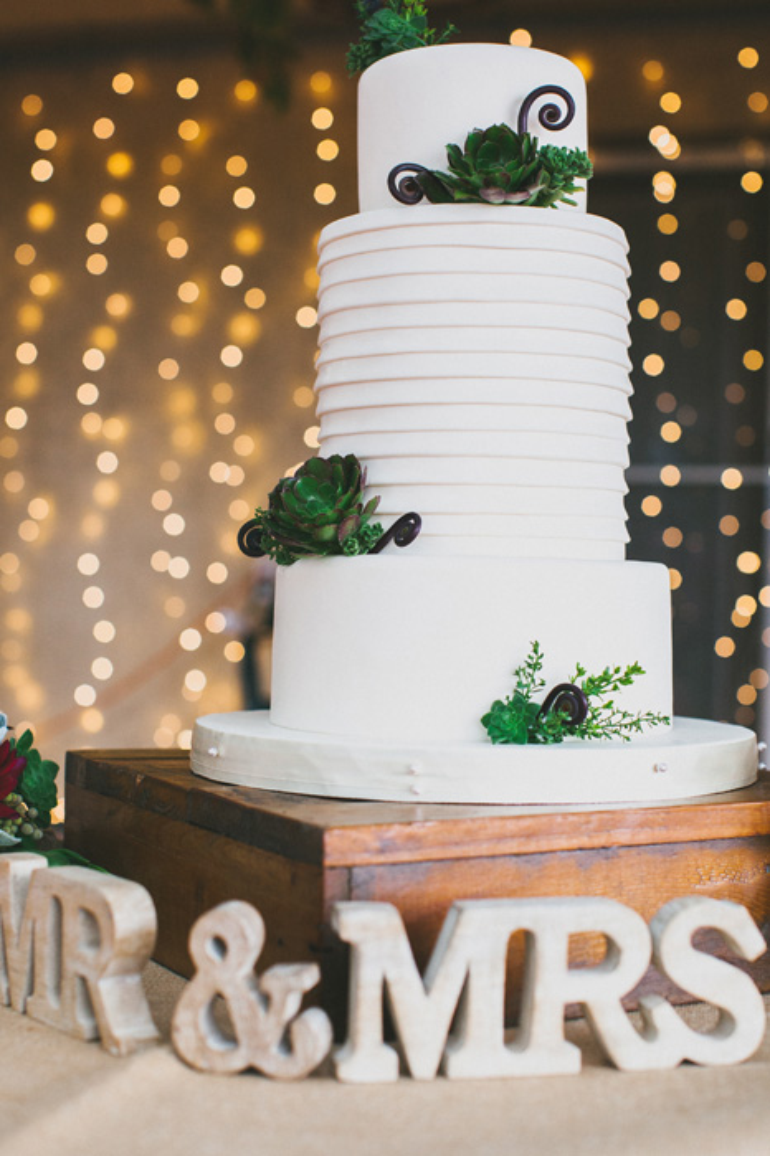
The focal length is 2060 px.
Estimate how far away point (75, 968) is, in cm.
119.1
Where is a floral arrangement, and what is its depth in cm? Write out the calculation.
Position in the image: (565, 707)
Edge pixels: (481, 719), (666, 715)
Apparent size = sqrt((666 - 481)^2 + (719 - 715)^2) = 185 px
Actual size ≈ 11.7 cm
Distance = focal length * actual size / apparent size = 2060 * 11.7 / 185 = 130.3 cm
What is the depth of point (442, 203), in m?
1.358
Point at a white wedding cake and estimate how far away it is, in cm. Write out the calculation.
Position in the image: (483, 481)
Edge pixels: (470, 798), (476, 45)
Apparent size = sqrt((476 - 470)^2 + (798 - 45)^2) = 753 px
Actual size ≈ 48.9 cm
Distance = focal length * actual size / apparent size = 2060 * 48.9 / 753 = 133.8 cm
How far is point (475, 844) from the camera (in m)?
1.226
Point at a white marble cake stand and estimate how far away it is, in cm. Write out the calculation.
Position in the image: (475, 765)
Edge pixels: (192, 760), (752, 770)
Apparent size = sqrt((752 - 192)^2 + (770 - 760)^2) = 560 px
Actual size ≈ 35.0 cm
Distance = focal length * actual size / apparent size = 2060 * 35.0 / 560 = 128.8 cm
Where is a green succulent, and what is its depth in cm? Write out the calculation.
Position in the image: (506, 170)
Edge pixels: (415, 175), (592, 167)
Apparent size = sqrt((592 - 415)^2 + (175 - 167)^2) = 177 px
Actual size ≈ 11.4 cm
Distance = focal length * actual size / apparent size = 2060 * 11.4 / 177 = 132.7 cm
